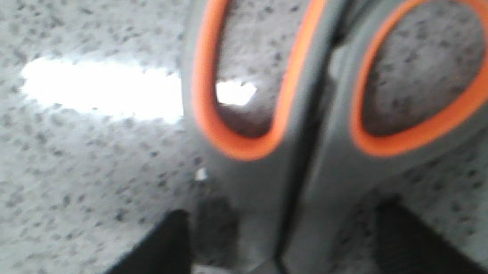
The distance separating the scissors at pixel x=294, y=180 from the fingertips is 1.8 cm.
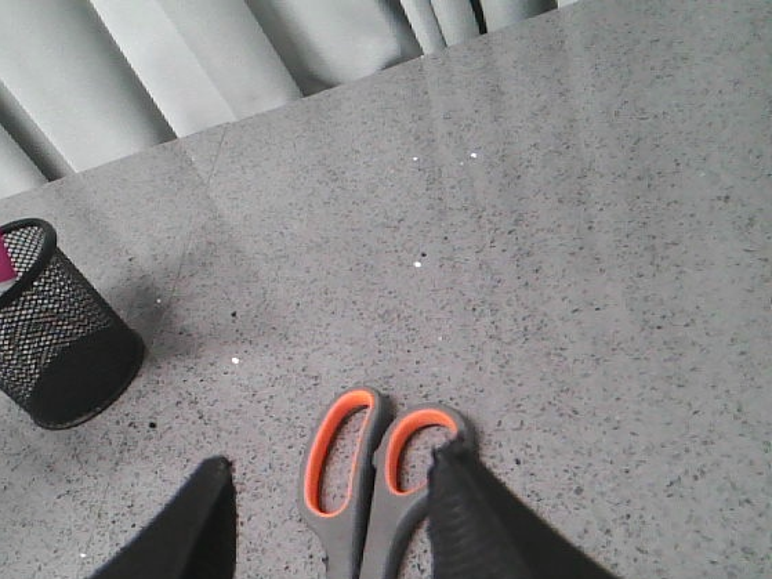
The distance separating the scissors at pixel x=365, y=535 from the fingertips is 17.4 cm.
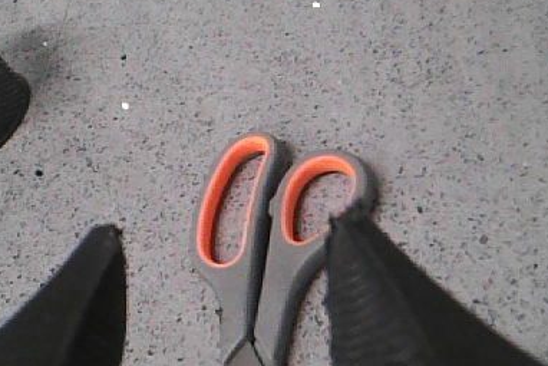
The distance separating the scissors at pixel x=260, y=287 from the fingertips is 17.1 cm.
